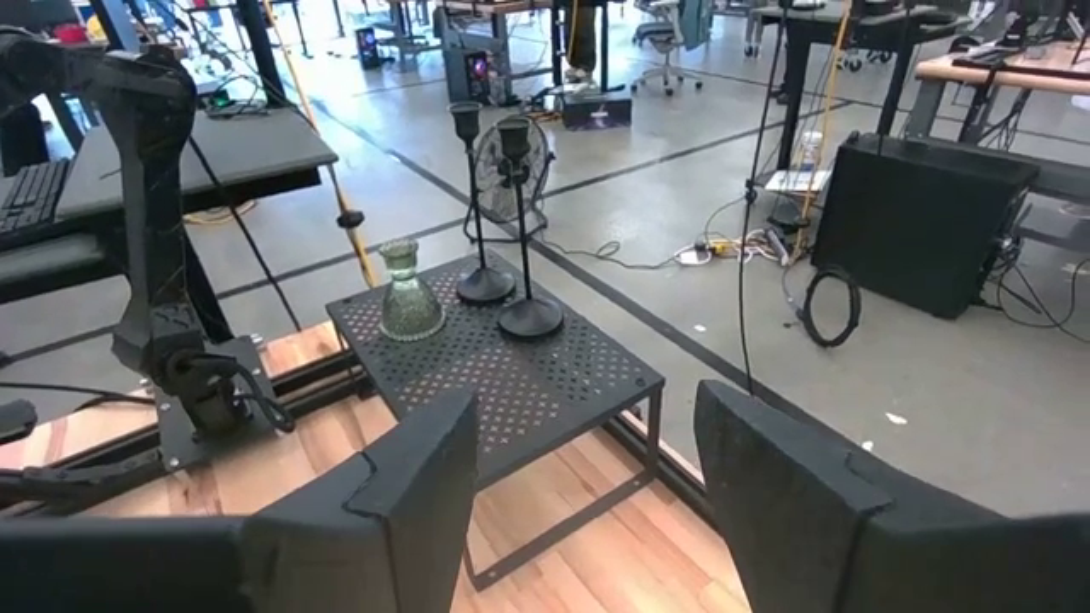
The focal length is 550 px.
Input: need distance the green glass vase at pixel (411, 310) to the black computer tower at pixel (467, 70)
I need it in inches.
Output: 195
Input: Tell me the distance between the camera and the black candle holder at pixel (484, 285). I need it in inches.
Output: 24
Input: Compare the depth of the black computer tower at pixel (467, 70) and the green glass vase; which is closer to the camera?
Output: green glass vase
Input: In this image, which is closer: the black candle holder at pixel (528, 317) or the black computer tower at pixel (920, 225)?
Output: black candle holder
